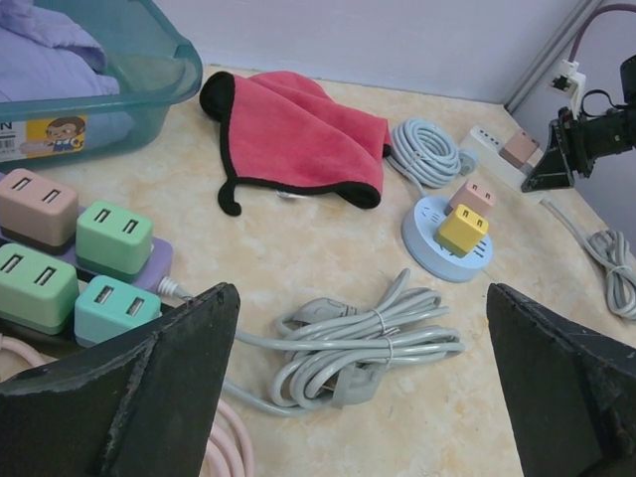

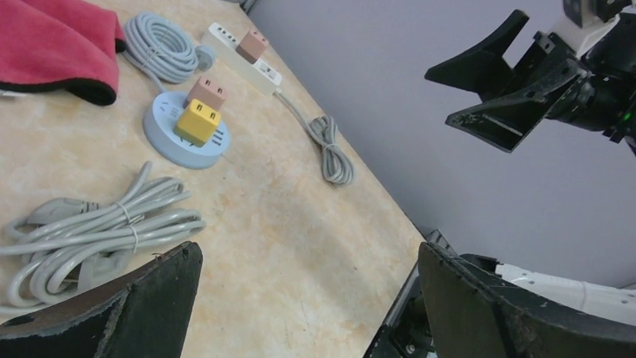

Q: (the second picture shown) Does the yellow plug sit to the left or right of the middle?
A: left
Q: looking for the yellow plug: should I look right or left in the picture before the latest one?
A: right
